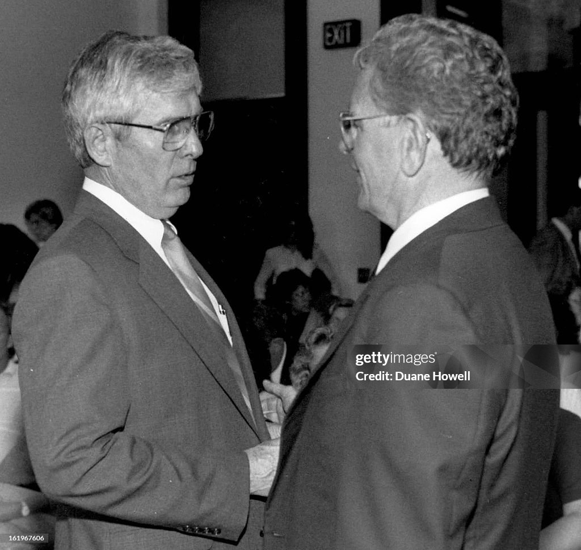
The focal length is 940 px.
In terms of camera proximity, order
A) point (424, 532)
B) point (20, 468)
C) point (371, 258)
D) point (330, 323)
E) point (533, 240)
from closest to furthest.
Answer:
point (424, 532) → point (20, 468) → point (330, 323) → point (533, 240) → point (371, 258)

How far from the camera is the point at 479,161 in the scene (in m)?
1.45

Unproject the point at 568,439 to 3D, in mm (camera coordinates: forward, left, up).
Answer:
(2330, -691, -407)

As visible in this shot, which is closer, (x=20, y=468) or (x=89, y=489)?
(x=89, y=489)

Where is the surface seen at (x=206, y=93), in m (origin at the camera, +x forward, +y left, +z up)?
(7.65, 0.69, 1.48)

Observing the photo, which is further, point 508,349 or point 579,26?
point 579,26

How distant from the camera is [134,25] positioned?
7922 mm

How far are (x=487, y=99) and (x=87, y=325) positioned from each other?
2.52ft

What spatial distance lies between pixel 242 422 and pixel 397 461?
2.19 feet

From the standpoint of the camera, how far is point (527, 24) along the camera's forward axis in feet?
21.3

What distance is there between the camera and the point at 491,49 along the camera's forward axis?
1.48 metres

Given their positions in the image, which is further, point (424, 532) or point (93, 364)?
point (93, 364)

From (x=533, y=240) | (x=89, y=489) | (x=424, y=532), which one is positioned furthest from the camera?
(x=533, y=240)

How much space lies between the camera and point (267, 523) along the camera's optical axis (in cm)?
153

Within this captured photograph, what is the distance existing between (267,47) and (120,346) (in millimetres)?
6060

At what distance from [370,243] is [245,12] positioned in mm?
2289

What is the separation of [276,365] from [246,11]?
413 centimetres

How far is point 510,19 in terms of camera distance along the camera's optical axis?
6.57 meters

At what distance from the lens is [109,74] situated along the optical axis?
1818 mm

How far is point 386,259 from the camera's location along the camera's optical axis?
56.4 inches

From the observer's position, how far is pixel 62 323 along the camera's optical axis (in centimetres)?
161

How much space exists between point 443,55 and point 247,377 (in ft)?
2.78

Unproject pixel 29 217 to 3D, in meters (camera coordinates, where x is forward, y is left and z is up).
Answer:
(6.65, 1.85, 0.41)
